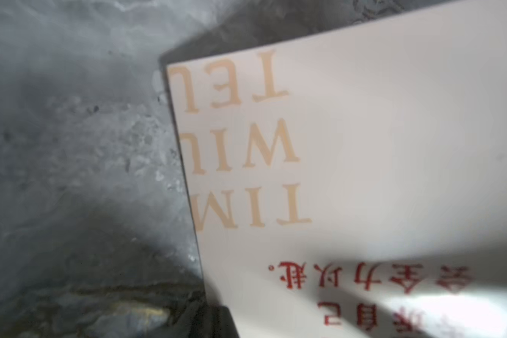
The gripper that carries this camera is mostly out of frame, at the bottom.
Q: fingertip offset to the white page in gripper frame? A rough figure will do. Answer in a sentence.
That's 49 millimeters to the right, 73 millimeters up and 9 millimeters forward.
